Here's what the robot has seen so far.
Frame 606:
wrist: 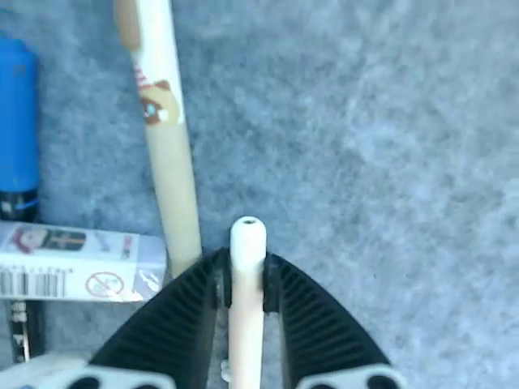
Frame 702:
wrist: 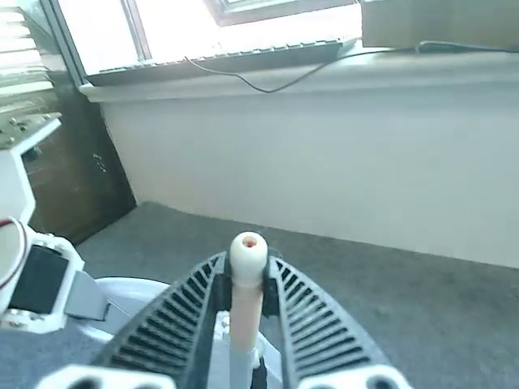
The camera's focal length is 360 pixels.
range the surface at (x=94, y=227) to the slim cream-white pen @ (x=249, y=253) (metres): 0.78
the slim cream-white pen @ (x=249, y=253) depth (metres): 0.12
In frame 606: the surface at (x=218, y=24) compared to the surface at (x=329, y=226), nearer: surface at (x=218, y=24)
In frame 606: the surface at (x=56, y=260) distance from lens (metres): 0.10
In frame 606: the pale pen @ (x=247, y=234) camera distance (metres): 0.11
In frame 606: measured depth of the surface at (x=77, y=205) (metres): 0.11
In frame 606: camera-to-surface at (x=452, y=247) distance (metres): 0.12
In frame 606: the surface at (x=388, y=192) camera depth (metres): 0.11
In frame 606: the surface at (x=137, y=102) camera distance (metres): 0.10
